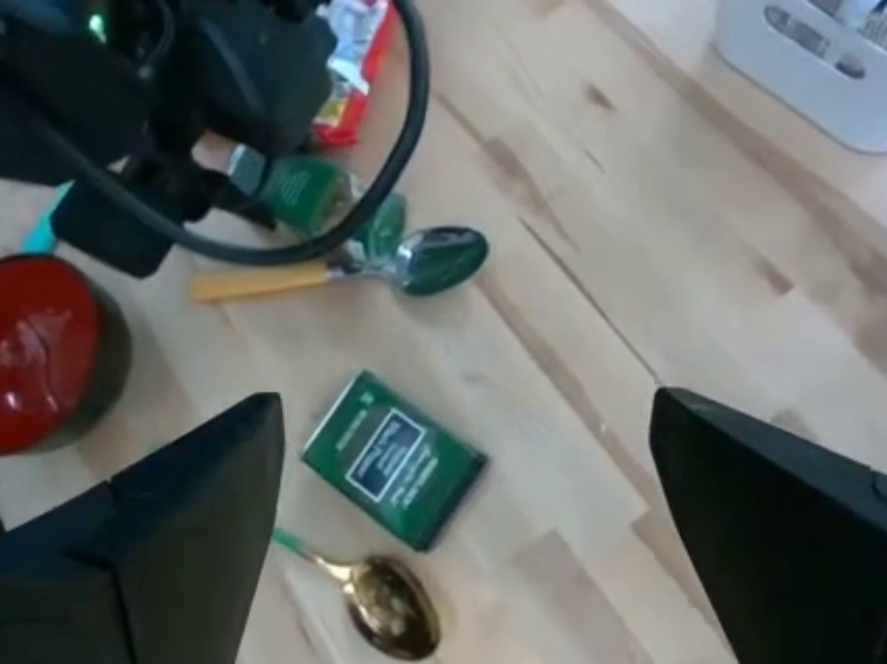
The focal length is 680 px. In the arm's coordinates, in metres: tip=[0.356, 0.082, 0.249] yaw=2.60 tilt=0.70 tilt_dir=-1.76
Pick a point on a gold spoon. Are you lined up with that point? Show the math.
Gold spoon: at (391, 609)
Where the gripper would land, going straight down: (577, 486)
Offset right in the picture ≈ -0.090 m
Offset up in the picture ≈ -0.059 m
Picture right, in the arm's axes = (cos(yaw), sin(yaw)) = (cos(2.60), sin(2.60)) = (-0.857, 0.516)
Picture up, in the arm's axes = (-sin(yaw), cos(yaw)) = (-0.516, -0.857)
Move = offset right × picture right + offset up × picture up = -0.090 × (-0.857, 0.516) + (-0.059) × (-0.516, -0.857) = (0.108, 0.004) m
Goal = tip + move = (0.356, 0.082) + (0.108, 0.004) = (0.464, 0.086) m
Distance to move = √(0.108² + 0.004²) = 0.108 m
Lined up (within 0.02 m)? 0.108 ≥ 0.02, so no
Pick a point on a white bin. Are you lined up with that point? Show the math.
White bin: at (875, 108)
Where the gripper would land, going straight down: (577, 486)
Offset right in the picture ≈ 0.155 m
Offset up in the picture ≈ 0.174 m
Picture right, in the arm's axes = (cos(yaw), sin(yaw)) = (cos(2.60), sin(2.60)) = (-0.857, 0.516)
Picture up, in the arm's axes = (-sin(yaw), cos(yaw)) = (-0.516, -0.857)
Move = offset right × picture right + offset up × picture up = 0.155 × (-0.857, 0.516) + 0.174 × (-0.516, -0.857) = (-0.223, -0.069) m
Goal = tip + move = (0.356, 0.082) + (-0.223, -0.069) = (0.133, 0.013) m
Distance to move = √((-0.223)² + (-0.069)²) = 0.233 m
Lined up (within 0.02 m)? 0.233 ≥ 0.02, so no
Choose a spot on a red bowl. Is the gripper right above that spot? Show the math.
Red bowl: at (32, 339)
Where the gripper would land, going straight down: (577, 486)
Offset right in the picture ≈ -0.305 m
Offset up in the picture ≈ 0.084 m
Picture right, in the arm's axes = (cos(yaw), sin(yaw)) = (cos(2.60), sin(2.60)) = (-0.857, 0.516)
Picture up, in the arm's axes = (-sin(yaw), cos(yaw)) = (-0.516, -0.857)
Move = offset right × picture right + offset up × picture up = -0.305 × (-0.857, 0.516) + 0.084 × (-0.516, -0.857) = (0.218, -0.229) m
Goal = tip + move = (0.356, 0.082) + (0.218, -0.229) = (0.574, -0.147) m
Distance to move = √(0.218² + (-0.229)²) = 0.316 m
Lined up (within 0.02 m)? 0.316 ≥ 0.02, so no
